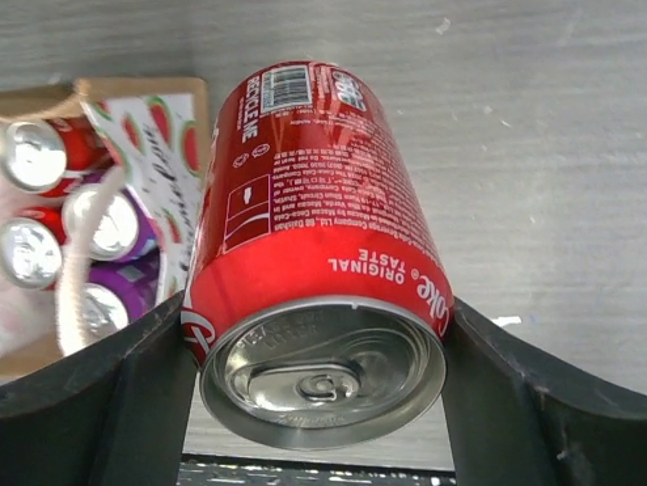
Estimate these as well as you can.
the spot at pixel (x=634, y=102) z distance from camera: 38 centimeters.
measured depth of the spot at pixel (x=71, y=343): 21 centimeters.
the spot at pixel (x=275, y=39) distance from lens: 42 centimeters.
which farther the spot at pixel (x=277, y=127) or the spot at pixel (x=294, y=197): The spot at pixel (x=277, y=127).
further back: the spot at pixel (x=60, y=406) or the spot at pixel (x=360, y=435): The spot at pixel (x=360, y=435).
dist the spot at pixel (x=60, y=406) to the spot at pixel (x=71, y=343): 16 centimeters.
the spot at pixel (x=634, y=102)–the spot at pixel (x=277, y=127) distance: 36 centimeters.
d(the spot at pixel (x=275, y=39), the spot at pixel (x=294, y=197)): 34 centimeters.
